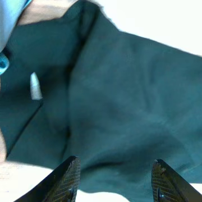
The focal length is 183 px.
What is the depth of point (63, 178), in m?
0.070
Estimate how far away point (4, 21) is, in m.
0.147
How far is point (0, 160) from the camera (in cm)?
23.2
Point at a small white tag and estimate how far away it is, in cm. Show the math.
Pixel: (35, 86)
Edge pixels: (32, 73), (37, 100)
Apparent size = sqrt((37 - 32)**2 + (100 - 73)**2) = 27 px
True size ~ 3.1 cm
Depth = focal length * true size / apparent size = 183 * 3.1 / 27 = 21.0 cm
